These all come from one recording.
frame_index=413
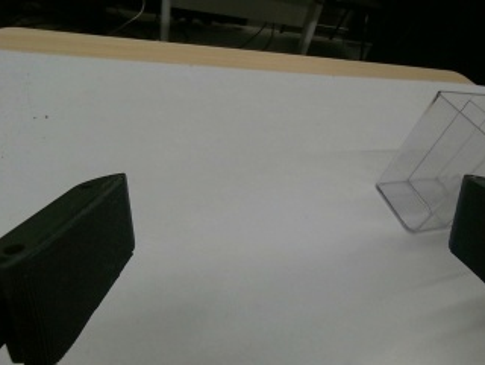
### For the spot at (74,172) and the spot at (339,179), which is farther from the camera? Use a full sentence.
Given the spot at (74,172) and the spot at (339,179), the farther one from the lens is the spot at (339,179).

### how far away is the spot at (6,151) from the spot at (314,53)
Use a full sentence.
The distance separating the spot at (314,53) and the spot at (6,151) is roughly 2097 mm.

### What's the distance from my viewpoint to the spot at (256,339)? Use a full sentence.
Along the camera's viewing axis, the spot at (256,339) is 188 mm out.

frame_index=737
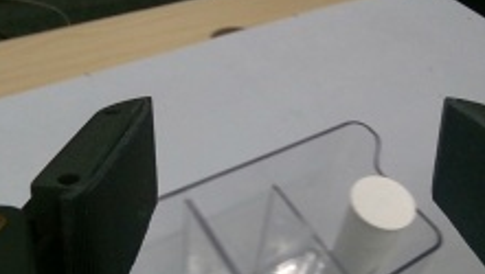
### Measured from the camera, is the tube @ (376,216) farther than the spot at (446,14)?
no

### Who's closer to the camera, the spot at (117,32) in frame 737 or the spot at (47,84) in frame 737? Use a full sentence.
When the spot at (117,32) in frame 737 and the spot at (47,84) in frame 737 are compared by distance to the camera, the closer is the spot at (47,84) in frame 737.

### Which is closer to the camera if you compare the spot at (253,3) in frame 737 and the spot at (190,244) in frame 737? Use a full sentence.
Weighing the spot at (253,3) in frame 737 against the spot at (190,244) in frame 737 for camera distance, the nearer is the spot at (190,244) in frame 737.

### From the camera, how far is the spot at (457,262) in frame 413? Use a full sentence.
The spot at (457,262) in frame 413 appears at a camera distance of 258 mm.

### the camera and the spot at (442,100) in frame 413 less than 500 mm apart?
yes

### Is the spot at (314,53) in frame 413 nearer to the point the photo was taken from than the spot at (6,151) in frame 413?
no

